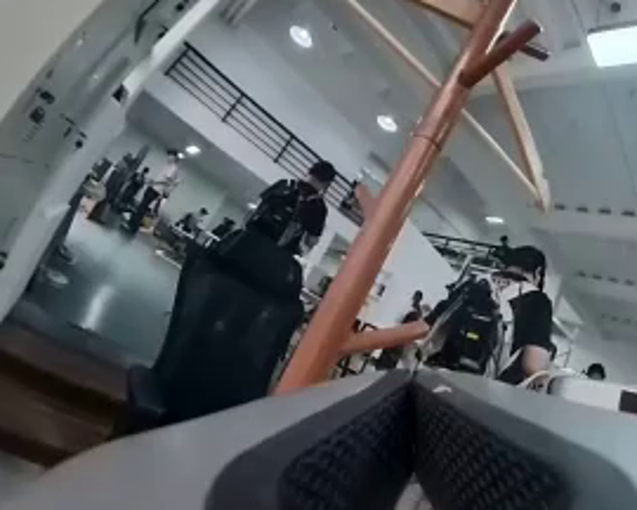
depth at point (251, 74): 6.2 m
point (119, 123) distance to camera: 1.6 m
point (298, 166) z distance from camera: 6.7 m
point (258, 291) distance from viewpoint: 1.4 m
